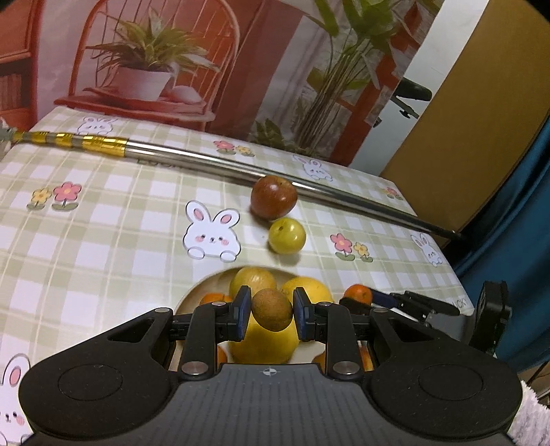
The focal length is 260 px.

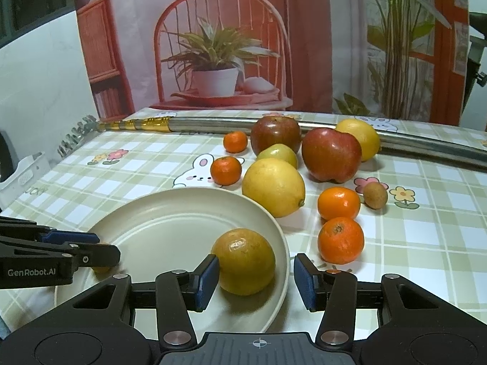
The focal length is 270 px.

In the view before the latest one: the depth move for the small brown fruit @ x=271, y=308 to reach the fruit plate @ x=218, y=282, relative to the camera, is farther
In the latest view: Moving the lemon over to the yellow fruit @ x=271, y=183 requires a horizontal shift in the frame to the left.
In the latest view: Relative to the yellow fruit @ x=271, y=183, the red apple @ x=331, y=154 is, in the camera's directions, 7 cm right, 3 cm up and 3 cm forward.
